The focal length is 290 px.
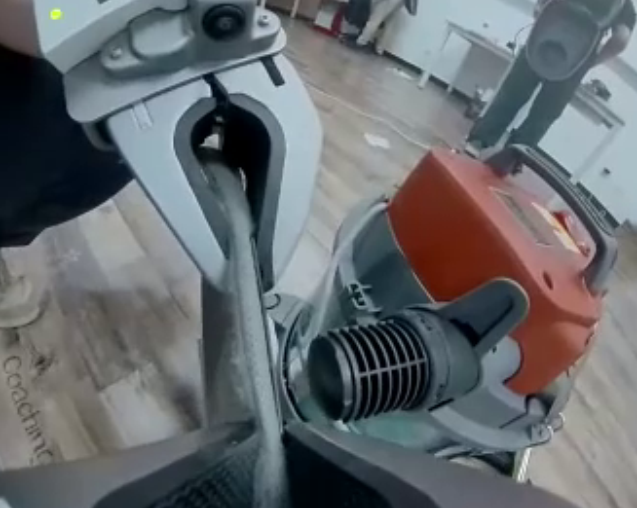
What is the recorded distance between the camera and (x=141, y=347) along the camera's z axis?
0.442m

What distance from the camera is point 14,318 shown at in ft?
1.160

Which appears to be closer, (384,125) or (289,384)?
(289,384)

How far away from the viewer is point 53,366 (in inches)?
14.03

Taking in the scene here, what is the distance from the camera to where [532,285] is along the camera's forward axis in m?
0.161

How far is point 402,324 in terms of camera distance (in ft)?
0.553

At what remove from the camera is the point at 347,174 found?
3.478ft

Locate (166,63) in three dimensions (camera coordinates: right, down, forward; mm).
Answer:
(-65, -88, 110)

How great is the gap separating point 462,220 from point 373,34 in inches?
173.46

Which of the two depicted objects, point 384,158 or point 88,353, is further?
point 384,158

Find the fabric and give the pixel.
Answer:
(240, 339)

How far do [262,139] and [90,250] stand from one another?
599mm

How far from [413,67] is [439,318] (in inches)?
175.20

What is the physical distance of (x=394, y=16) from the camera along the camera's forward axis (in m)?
3.403

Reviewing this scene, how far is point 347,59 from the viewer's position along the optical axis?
268.5 centimetres

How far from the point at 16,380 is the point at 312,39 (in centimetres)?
382.3

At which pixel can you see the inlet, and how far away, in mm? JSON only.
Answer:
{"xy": [384, 364], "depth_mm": 143}

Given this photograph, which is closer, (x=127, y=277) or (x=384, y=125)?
(x=127, y=277)

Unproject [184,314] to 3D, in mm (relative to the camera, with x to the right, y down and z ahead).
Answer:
(-255, 113, 514)
